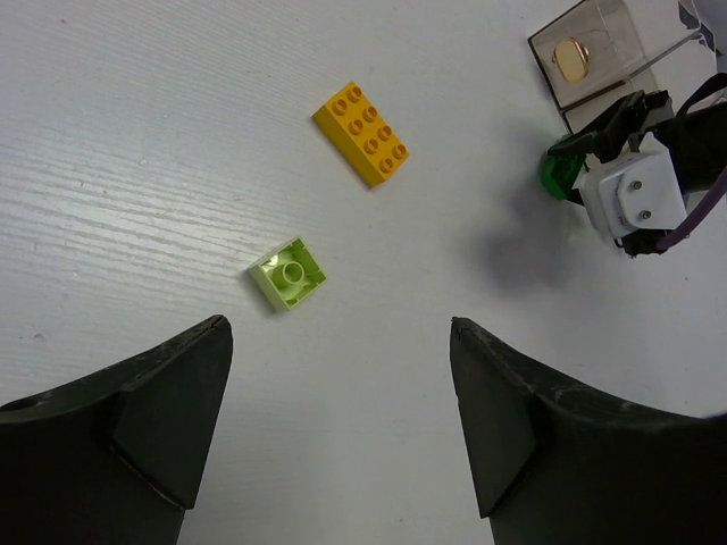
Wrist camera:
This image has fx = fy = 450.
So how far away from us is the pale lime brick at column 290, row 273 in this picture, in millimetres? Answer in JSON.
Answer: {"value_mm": 264}
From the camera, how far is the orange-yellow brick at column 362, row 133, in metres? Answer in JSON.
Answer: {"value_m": 0.294}
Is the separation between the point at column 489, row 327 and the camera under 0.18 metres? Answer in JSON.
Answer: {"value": false}
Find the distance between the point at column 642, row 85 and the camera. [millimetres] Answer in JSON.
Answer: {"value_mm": 542}
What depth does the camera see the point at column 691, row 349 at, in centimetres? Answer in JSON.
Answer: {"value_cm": 52.9}
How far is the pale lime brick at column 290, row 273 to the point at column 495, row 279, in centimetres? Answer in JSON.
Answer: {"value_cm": 18.8}
